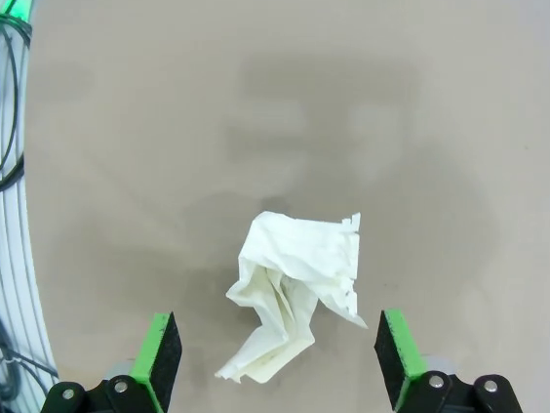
<question>what depth is the brown table at (440,95) at
Reply in plain English.</question>
<answer>The picture puts the brown table at (440,95) at a depth of 14.5 cm.</answer>
<question>what depth is the crumpled cream paper at (289,290) at
Reply in plain English.</question>
<answer>The picture puts the crumpled cream paper at (289,290) at a depth of 14.5 cm.</answer>
<question>what depth is point (438,230) at
Reply in plain English.</question>
<answer>The picture puts point (438,230) at a depth of 15.5 cm.</answer>
<question>what depth is point (93,200) at
Reply in plain English.</question>
<answer>The picture puts point (93,200) at a depth of 17.1 cm.</answer>
